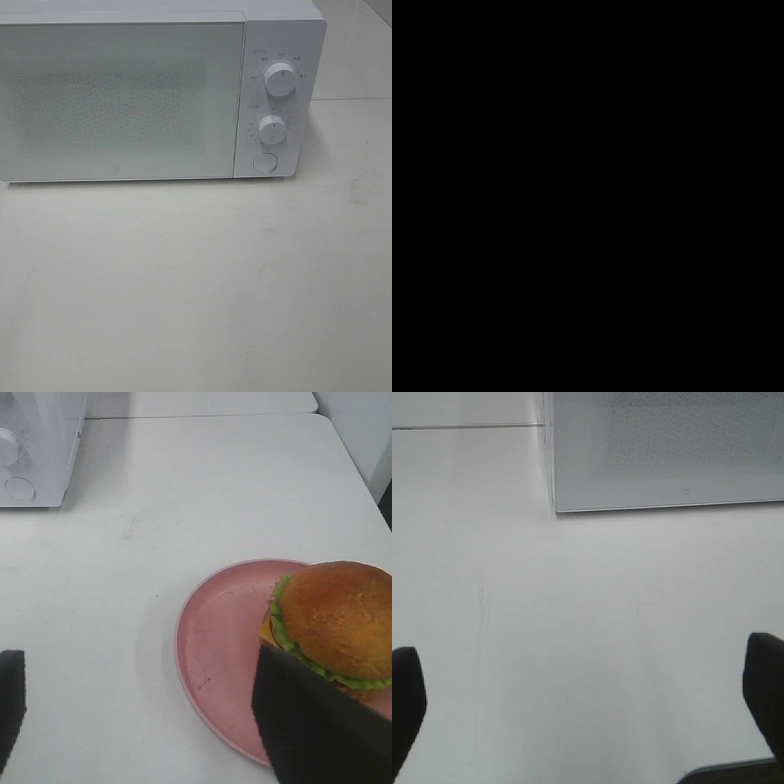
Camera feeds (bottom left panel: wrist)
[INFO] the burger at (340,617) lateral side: right
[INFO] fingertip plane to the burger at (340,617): 17.2 cm
